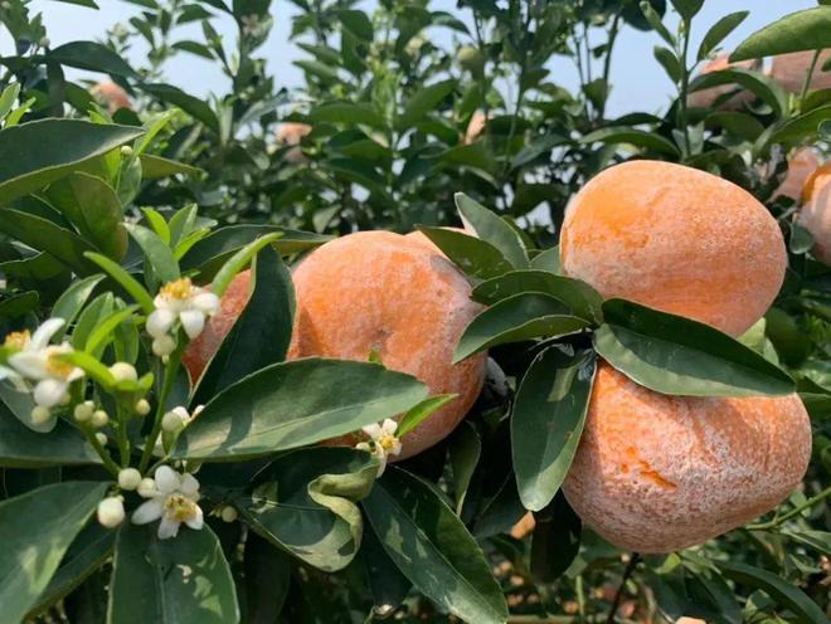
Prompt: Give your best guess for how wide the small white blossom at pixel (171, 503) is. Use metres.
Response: 0.019

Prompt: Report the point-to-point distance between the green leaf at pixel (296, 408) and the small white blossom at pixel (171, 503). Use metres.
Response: 0.046

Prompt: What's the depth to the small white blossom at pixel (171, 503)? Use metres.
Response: 0.414

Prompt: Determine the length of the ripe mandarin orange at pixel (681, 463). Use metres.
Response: 0.080

